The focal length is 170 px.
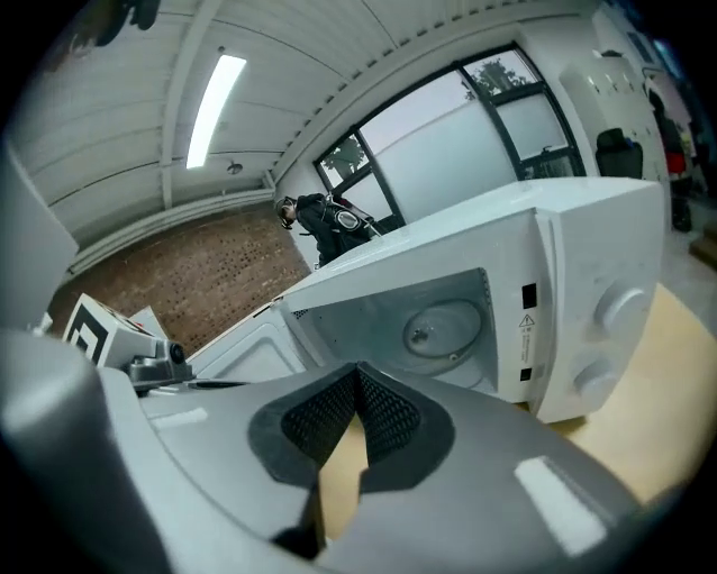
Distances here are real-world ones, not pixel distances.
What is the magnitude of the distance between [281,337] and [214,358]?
0.108 m

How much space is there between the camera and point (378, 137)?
1.820 metres

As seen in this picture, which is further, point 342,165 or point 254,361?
point 342,165

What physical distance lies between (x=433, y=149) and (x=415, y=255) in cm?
232.4

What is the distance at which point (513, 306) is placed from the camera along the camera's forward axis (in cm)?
11.0

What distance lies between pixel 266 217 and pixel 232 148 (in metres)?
1.344

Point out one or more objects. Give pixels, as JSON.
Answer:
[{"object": "brick wall", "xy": [191, 281]}]

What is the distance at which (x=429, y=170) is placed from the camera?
5.657 ft

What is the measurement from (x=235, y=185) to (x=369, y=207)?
2.314 m

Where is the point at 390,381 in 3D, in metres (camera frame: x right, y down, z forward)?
(0.017, 0.049, 0.081)

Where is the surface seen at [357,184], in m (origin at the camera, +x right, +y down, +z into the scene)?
(-0.010, -1.516, 2.287)

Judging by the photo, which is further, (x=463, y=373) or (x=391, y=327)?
(x=391, y=327)

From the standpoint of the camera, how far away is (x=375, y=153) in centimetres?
194.3

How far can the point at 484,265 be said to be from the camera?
0.107 meters

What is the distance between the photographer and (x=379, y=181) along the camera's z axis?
2084mm

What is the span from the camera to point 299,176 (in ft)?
7.739

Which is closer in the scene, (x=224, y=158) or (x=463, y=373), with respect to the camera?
(x=463, y=373)

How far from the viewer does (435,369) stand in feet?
0.801
